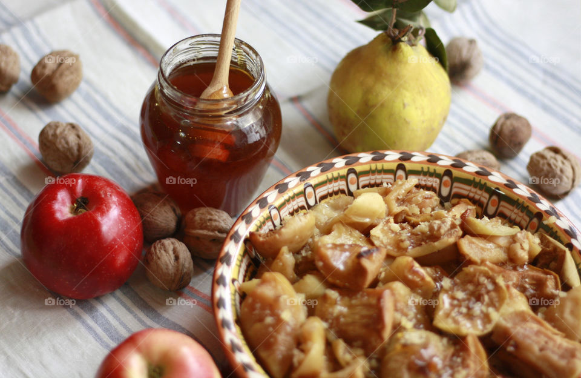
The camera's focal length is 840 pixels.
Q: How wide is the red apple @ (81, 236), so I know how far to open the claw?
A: Somewhere near 7.1 cm.
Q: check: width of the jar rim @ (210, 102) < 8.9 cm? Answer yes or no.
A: yes
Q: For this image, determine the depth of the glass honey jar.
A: Approximately 48.4 cm.
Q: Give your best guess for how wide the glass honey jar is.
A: Around 8.3 cm, I'd say.
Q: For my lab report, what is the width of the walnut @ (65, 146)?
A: About 3.2 cm, judging by the image.
